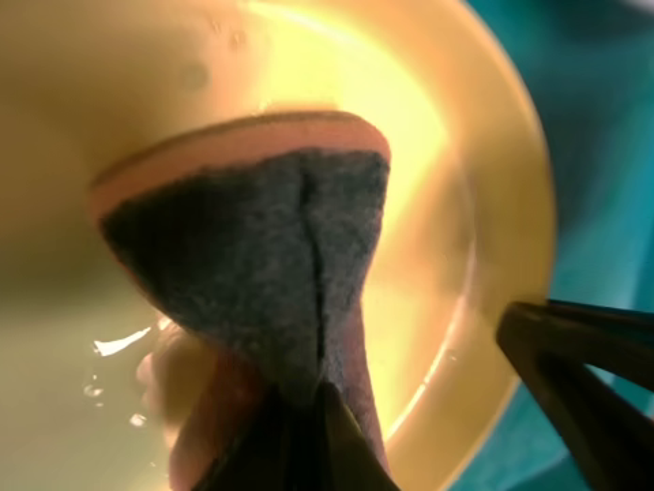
Query: The sponge at 259,259 vs point 470,161, which is nearer the lens?
Result: the sponge at 259,259
Query: Determine the distance from the sponge at 259,259 to point 436,442.
Result: 11.4 cm
Query: How far apart are point 183,131 and point 303,237 in real space, point to point?
Result: 3.3 cm
Query: depth of point 132,273
Result: 8.9 cm
Query: So how far is point 132,273 from point 271,464?
Result: 5.0 cm
Query: how far apart point 177,227 and point 470,161
Result: 8.3 cm
